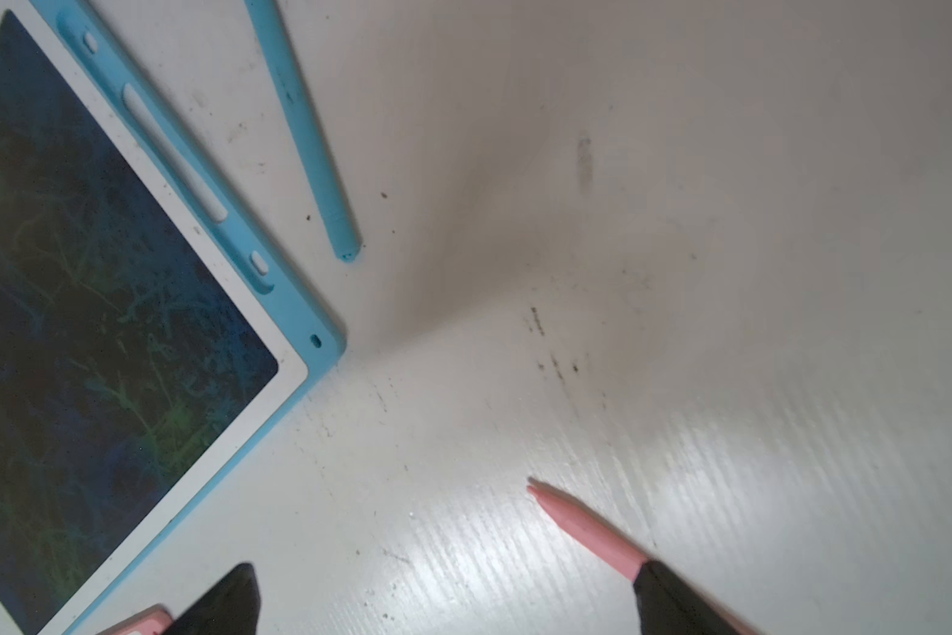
**Question:** the depth at the blue stylus near column 350, row 238 (meters)? A rough figure will do. Return JSON.
**Answer:** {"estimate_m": 0.13}

**Question:** Before approaching the blue stylus near column 350, row 238, how far must I move horizontally and vertically to be lined up (meters)? A rough figure will do. Return JSON. Positive means right and down.
**Answer:** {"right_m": -0.03, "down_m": -0.06}

**Question:** how far away is the pink stylus near column 609, row 544 from the camera in this shot
Measure in meters. A rough figure will do. Return JSON.
**Answer:** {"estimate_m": 0.13}

**Question:** Can you confirm the jaws are lined up with the pink stylus near column 609, row 544 to within 0.032 metres? Return JSON.
**Answer:** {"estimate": false}

